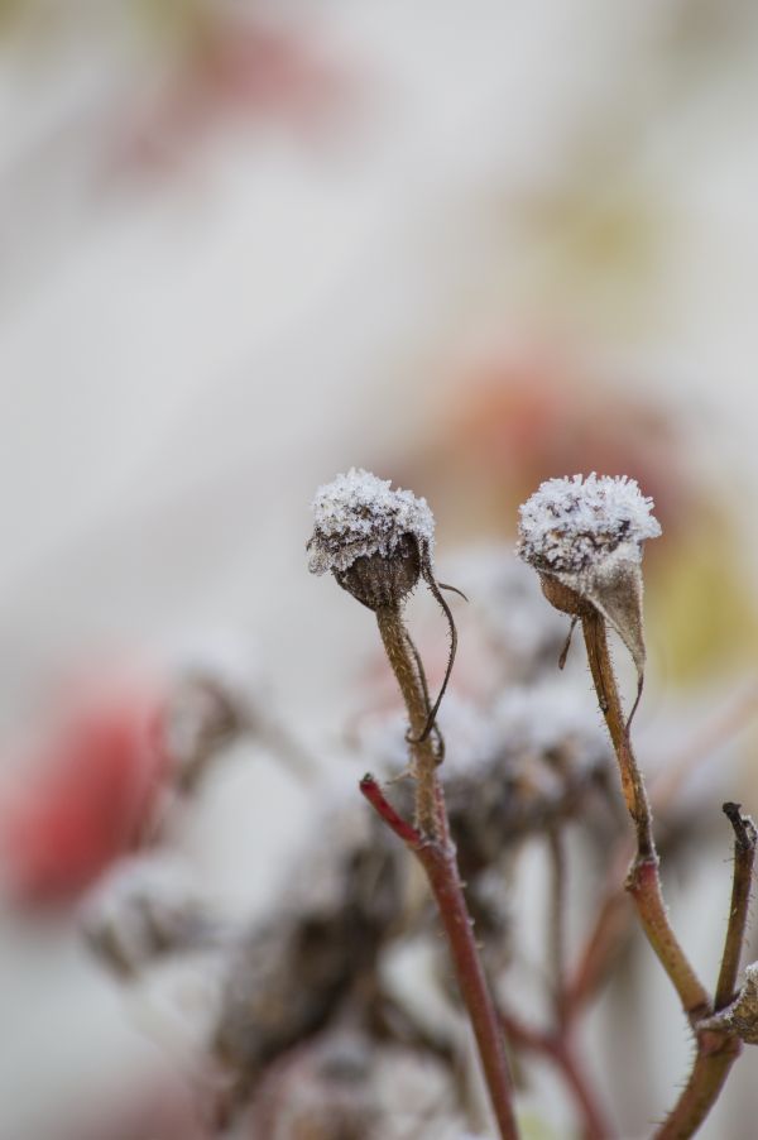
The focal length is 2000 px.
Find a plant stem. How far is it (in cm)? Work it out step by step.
Position in the image: (643, 828)
Opposite edges: (586, 612), (692, 1021)
Span in pixels = √((692 − 586)² + (1021 − 612)²) = 423 px
Physical span ≈ 3.0 cm
Distance from the camera = focal length × physical span / span in pixels = 2000 × 3.0 / 423 = 14.2 cm
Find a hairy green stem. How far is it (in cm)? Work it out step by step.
Position in the image: (417, 714)
Opposite edges: (392, 606), (437, 838)
Span in pixels = √((437 − 392)² + (838 − 606)²) = 236 px
Physical span ≈ 1.7 cm
Distance from the camera = focal length × physical span / span in pixels = 2000 × 1.7 / 236 = 14.4 cm
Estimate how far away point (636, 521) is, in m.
0.131
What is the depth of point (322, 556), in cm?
13.6
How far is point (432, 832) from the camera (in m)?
0.148
